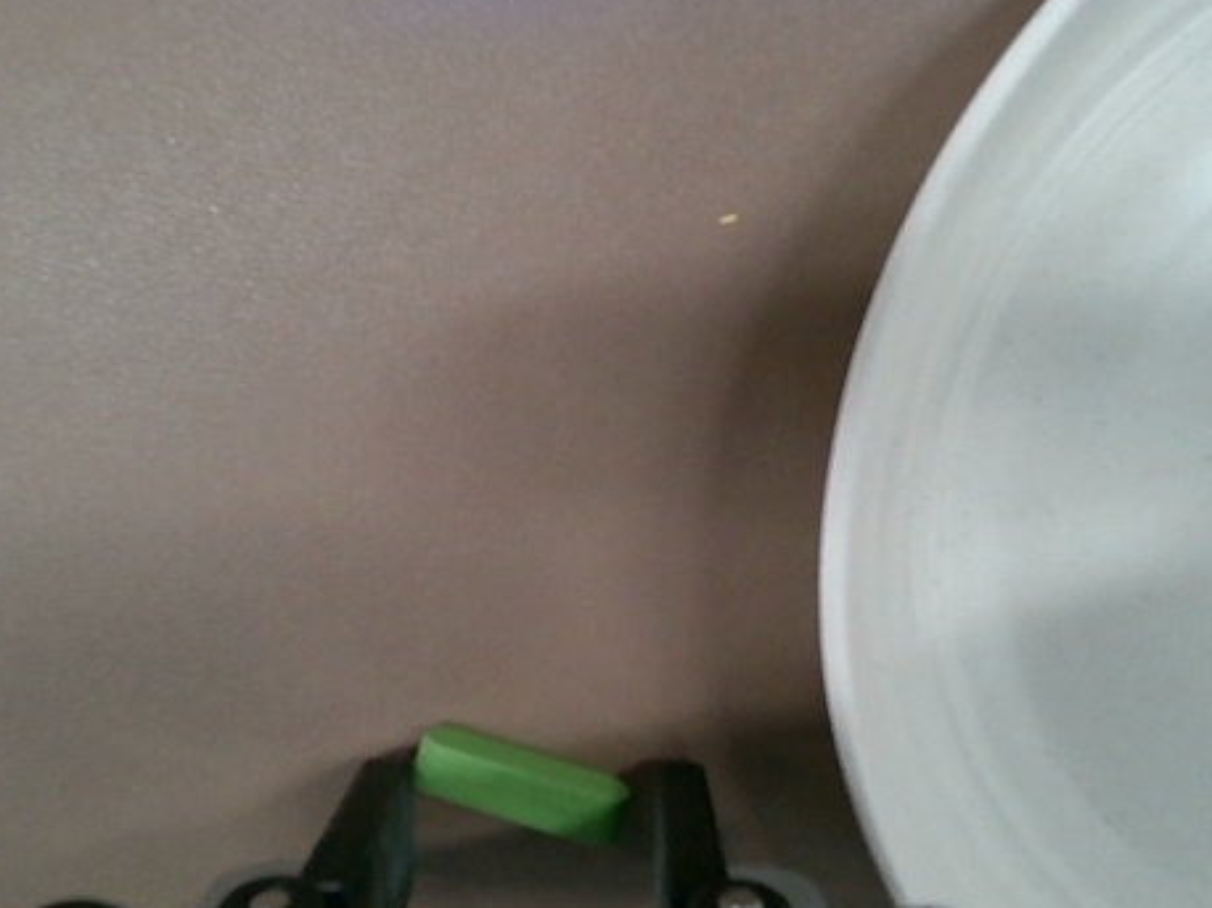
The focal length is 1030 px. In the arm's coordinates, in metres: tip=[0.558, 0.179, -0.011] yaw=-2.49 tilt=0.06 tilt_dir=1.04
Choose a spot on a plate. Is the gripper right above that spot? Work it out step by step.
Plate: pixel (1136, 525)
Spot straight below the gripper: (537, 824)
Offset right in the picture: about 0.085 m
Offset up in the picture: about 0.051 m
Picture right, in the arm's axes = (cos(yaw), sin(yaw)) = (cos(-2.49), sin(-2.49)) = (-0.795, -0.606)
Picture up, in the arm's axes = (-sin(yaw), cos(yaw)) = (0.606, -0.795)
Move = offset right * picture right + offset up * picture up = 0.085 * (-0.795, -0.606) + 0.051 * (0.606, -0.795) = (-0.037, -0.092) m
New position = tip + move = (0.558, 0.179) + (-0.037, -0.092) = (0.521, 0.087) m
Length of the move = sqrt((-0.037)^2 + (-0.092)^2) = 0.099 m
Lined up (within 0.02 m)? 0.099 >= 0.02, so no
